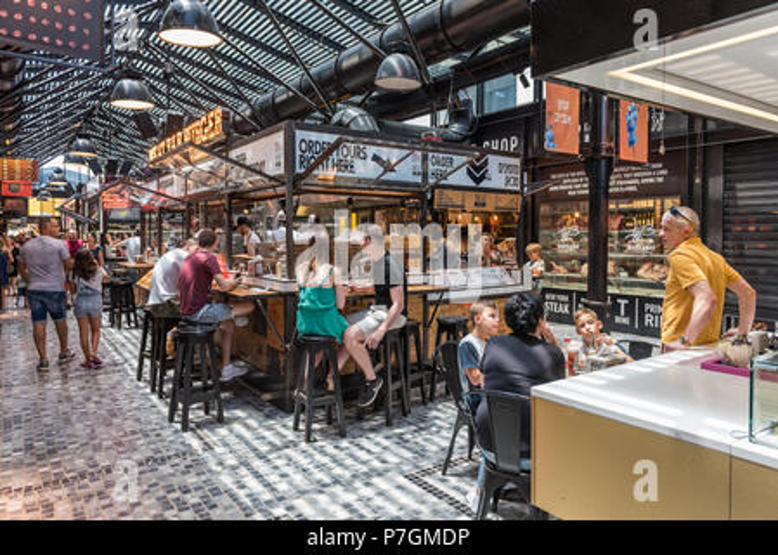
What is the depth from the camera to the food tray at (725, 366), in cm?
248.6
